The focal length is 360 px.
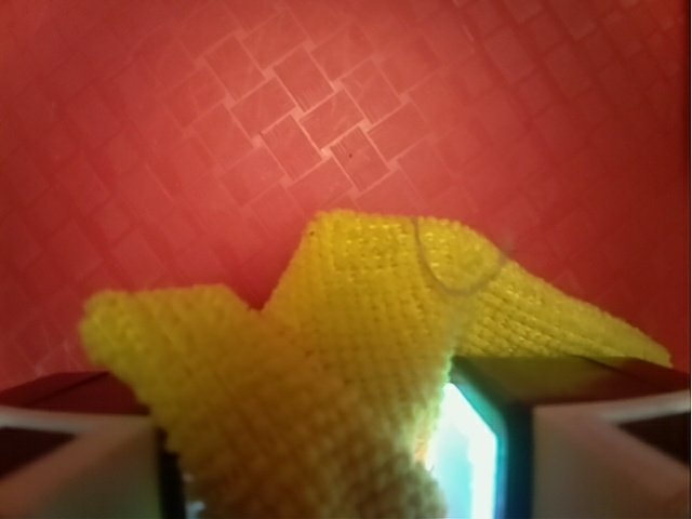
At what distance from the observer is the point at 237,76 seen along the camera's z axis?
0.066 metres

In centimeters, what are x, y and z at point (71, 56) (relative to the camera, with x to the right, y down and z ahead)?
(-5.1, -4.1, 6.4)

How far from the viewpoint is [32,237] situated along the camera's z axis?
0.068 meters

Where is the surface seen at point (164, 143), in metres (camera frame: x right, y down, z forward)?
(-0.031, -0.023, 0.067)

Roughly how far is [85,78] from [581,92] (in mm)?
99

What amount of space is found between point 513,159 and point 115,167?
3.08 inches

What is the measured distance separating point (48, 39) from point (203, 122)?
0.037 meters

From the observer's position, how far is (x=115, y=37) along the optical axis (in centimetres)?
6.5

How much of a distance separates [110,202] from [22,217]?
2.0 centimetres

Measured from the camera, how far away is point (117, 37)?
65 millimetres

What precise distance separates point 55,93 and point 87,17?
0.016 meters

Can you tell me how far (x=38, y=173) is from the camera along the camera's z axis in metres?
0.066

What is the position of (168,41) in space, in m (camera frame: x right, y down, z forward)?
(-0.031, -0.043, 0.065)

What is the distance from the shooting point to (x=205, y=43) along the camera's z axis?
0.066 m

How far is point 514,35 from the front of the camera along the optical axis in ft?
0.219

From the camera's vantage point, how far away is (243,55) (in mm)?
66

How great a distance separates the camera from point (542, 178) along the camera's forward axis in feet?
0.229
